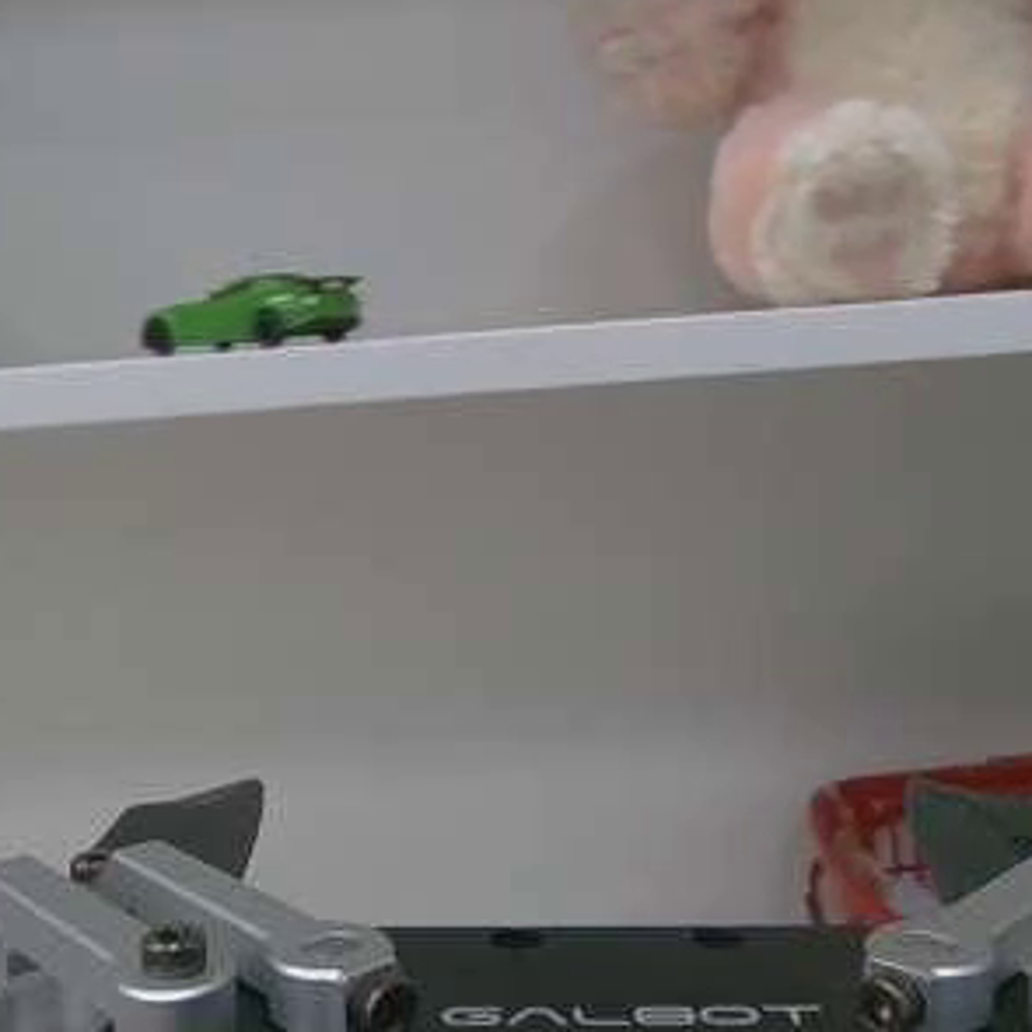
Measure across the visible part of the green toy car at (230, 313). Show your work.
Physical span ≈ 7.7 cm
Opposite edges: (146, 321), (362, 302)
Span in the image = √((362 − 146)² + (321 − 302)²) = 217 px
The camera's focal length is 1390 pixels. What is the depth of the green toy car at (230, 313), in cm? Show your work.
Distance = focal length × physical span / span in the image = 1390 × 7.7 / 217 = 49.3 cm
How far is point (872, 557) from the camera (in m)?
0.665
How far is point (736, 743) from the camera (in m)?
0.677
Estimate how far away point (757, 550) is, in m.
0.665
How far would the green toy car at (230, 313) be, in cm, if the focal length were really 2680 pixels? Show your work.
Distance = focal length × physical span / span in the image = 2680 × 7.7 / 217 = 95.1 cm
